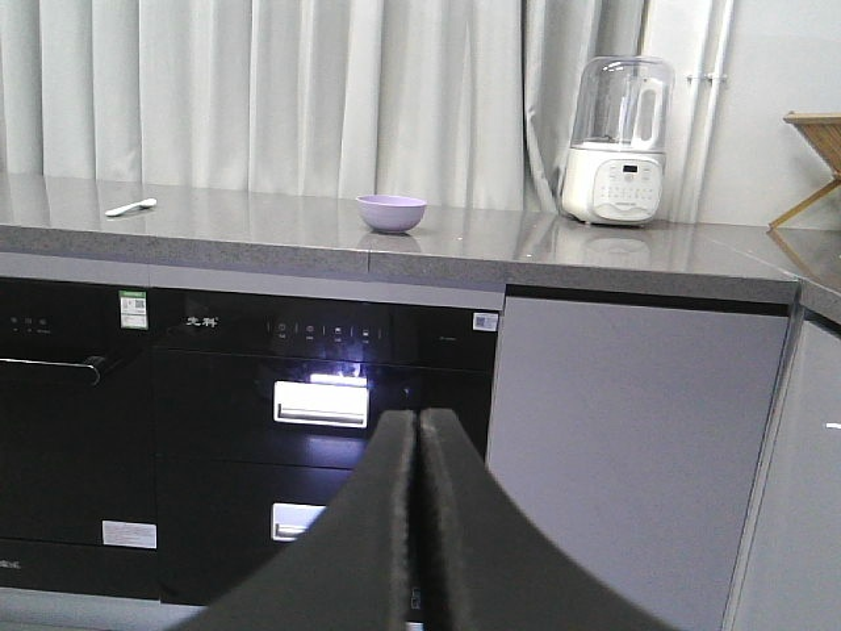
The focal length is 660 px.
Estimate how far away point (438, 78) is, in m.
1.604
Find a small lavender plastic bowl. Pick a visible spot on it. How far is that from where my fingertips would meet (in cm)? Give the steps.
Where the fingertips would meet: pixel (421, 458), depth ≈ 12.0 cm
Small lavender plastic bowl: pixel (389, 213), depth ≈ 118.0 cm
Forward = object depth − fingertip depth = 118.0 − 12.0 = 106.0 cm
Right of the fingertips ≈ -5.6 cm
Down from the fingertips ≈ -17.6 cm
Straight-line distance = √(forward² + right² + down²) = √(106.0² + (-5.6)² + (-17.6)²) = 107.6 cm
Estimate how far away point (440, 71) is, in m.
1.601
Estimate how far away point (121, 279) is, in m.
1.100
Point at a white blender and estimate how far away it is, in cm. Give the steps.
Pixel: (618, 147)
Opposite edges: (607, 223), (628, 57)
Size in the image = √((628 − 607)² + (223 − 57)²) = 167 px
Actual size ≈ 36.3 cm
Distance = focal length × actual size ÷ size in the image = 660 × 36.3 ÷ 167 = 143.5 cm
